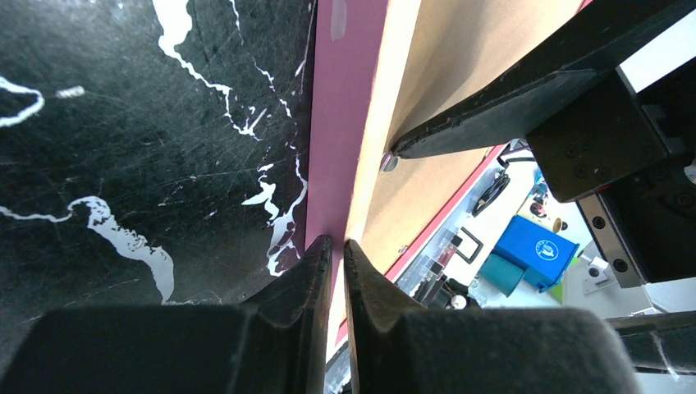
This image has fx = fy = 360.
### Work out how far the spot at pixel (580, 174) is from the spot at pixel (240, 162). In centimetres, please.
14.6cm

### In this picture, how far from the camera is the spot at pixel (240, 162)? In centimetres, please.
9.7cm

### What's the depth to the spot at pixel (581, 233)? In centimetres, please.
281.8cm

